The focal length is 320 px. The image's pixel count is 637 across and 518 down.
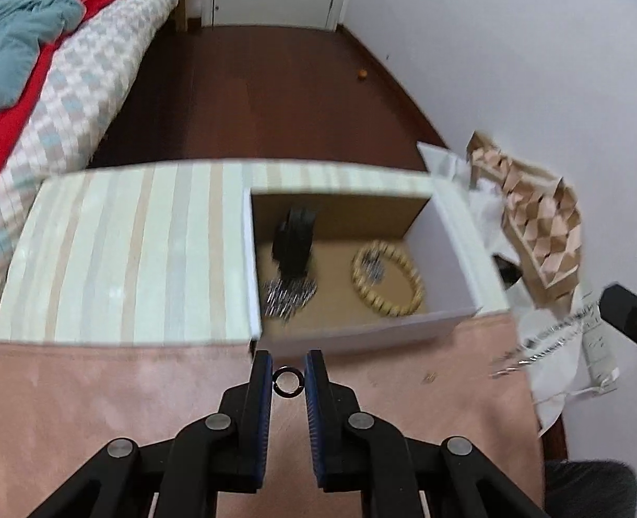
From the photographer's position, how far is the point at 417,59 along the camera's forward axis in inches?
47.55

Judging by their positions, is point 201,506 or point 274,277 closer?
point 201,506

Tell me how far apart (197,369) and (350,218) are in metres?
0.188

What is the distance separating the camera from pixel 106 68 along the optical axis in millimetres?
428

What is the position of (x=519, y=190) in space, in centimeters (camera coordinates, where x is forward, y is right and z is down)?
(77.3, 57.8, -20.1)

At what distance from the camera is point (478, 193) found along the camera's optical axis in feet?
2.515

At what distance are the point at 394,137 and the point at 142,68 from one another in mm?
1255

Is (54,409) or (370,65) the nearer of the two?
(54,409)

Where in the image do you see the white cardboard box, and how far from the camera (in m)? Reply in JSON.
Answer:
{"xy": [450, 256], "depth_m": 0.269}

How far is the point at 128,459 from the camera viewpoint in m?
0.056

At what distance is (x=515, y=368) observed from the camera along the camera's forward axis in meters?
0.295

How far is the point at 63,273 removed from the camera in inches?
9.27

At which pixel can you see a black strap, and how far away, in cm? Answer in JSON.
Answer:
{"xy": [295, 242], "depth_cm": 23.5}

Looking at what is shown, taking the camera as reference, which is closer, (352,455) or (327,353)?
(352,455)

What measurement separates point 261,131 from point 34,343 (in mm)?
1032

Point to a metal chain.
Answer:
[289, 294]

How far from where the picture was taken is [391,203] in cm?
28.9

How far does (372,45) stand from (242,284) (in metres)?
1.825

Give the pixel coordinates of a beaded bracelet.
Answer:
[388, 278]

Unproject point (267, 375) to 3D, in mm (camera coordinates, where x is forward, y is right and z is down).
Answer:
(102, -17, 39)

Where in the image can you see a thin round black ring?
(287, 383)

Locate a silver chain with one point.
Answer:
(534,355)

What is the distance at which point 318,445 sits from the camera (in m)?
0.073
